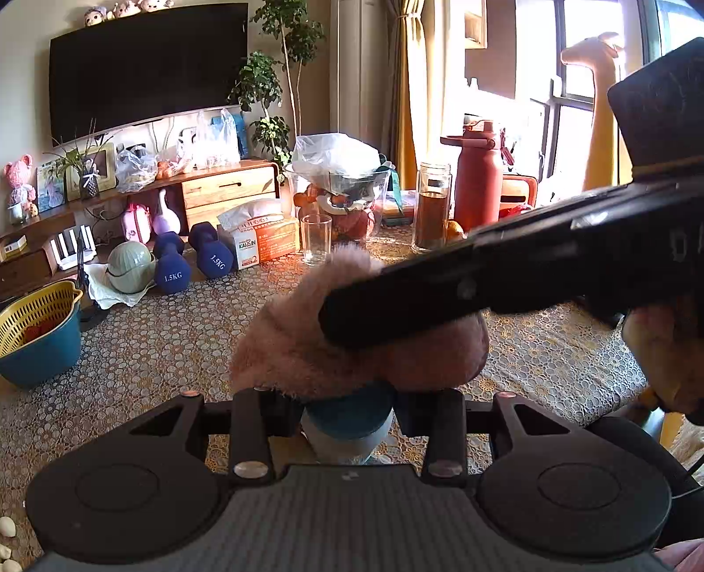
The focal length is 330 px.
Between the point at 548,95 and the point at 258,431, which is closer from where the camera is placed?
the point at 258,431

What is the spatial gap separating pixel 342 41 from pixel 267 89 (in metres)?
0.50

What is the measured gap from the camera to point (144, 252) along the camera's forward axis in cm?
46.8

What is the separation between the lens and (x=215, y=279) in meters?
0.51

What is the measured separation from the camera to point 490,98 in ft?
6.37

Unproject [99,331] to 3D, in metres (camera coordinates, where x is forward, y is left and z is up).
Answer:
(0.378, 0.372, -0.065)

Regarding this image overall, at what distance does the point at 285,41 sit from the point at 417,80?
0.75 meters

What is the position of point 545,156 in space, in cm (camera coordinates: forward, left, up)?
(241.8, -173.1, 116.5)

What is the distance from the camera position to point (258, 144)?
1.70m

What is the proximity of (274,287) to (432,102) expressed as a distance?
157.1cm

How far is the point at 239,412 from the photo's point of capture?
0.08m

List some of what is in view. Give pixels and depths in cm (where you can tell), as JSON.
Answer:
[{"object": "tea jar", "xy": [434, 206], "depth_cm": 54.7}, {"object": "yellow strainer", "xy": [36, 334]}, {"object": "fluffy pink cloth", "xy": [307, 334]}, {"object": "lace-patterned tablecloth", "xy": [153, 347]}, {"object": "empty glass", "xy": [316, 237]}, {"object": "blue cap", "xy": [347, 416], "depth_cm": 12.0}]

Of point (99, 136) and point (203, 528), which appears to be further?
point (99, 136)

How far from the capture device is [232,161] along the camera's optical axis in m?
1.62

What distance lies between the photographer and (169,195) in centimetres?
146.0

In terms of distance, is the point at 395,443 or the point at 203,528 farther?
the point at 395,443

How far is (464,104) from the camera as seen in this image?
1672 millimetres

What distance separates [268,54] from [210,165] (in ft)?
2.33
